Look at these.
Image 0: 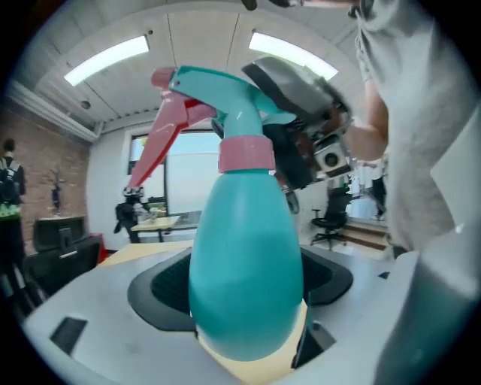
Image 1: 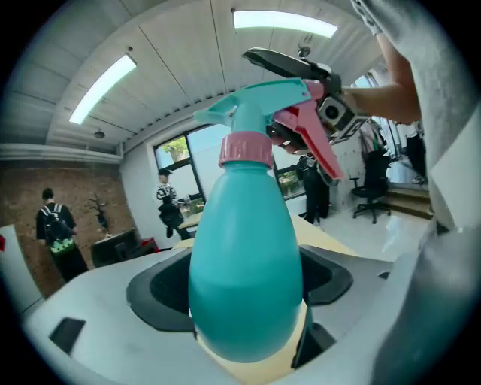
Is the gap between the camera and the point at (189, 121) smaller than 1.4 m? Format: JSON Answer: {"result": false}
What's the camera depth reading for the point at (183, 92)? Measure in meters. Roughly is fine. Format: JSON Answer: {"result_m": 1.5}
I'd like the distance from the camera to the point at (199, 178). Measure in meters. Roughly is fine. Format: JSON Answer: {"result_m": 2.5}
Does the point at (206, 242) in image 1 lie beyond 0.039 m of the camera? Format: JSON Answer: {"result": true}
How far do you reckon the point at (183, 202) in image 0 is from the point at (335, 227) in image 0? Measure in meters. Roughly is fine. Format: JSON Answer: {"result_m": 3.0}
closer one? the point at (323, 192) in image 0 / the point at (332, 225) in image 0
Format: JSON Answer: {"result": "point at (332, 225) in image 0"}
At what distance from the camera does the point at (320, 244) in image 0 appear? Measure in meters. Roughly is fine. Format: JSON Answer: {"result_m": 1.8}
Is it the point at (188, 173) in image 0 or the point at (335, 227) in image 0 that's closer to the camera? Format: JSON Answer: {"result": "point at (335, 227) in image 0"}
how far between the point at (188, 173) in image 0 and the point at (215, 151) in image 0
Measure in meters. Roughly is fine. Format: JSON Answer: {"result_m": 0.8}
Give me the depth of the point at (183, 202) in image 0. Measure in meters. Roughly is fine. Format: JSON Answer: {"result_m": 2.3}
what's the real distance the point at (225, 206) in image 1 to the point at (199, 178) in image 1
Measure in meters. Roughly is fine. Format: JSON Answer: {"result_m": 2.6}
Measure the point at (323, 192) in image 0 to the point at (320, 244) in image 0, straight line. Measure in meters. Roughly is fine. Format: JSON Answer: {"result_m": 1.2}
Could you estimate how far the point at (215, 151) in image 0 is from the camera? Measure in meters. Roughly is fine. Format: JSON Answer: {"result_m": 2.5}
